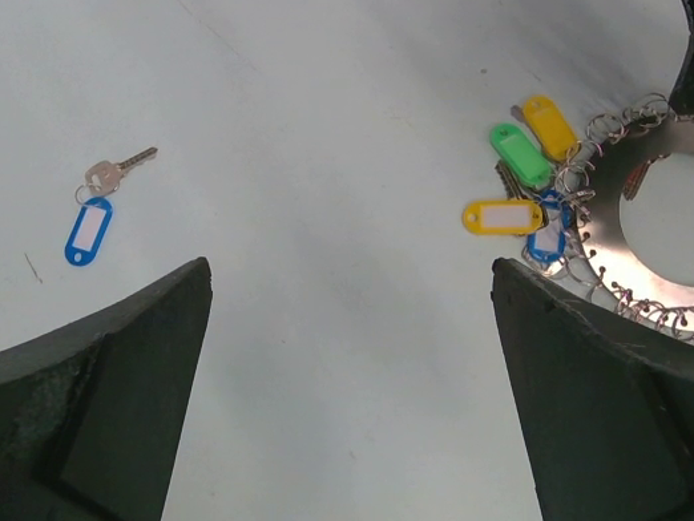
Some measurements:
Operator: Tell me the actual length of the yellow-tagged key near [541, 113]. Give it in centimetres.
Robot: 4.5 centimetres
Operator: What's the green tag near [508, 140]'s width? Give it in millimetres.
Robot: 23 millimetres
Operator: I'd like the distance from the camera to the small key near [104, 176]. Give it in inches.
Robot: 14.2 inches
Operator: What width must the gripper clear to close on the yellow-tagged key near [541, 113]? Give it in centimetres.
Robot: 2.2 centimetres
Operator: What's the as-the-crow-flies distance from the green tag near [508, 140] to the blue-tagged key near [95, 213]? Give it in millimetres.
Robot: 283 millimetres
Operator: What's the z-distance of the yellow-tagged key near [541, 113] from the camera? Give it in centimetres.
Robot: 34.8 centimetres
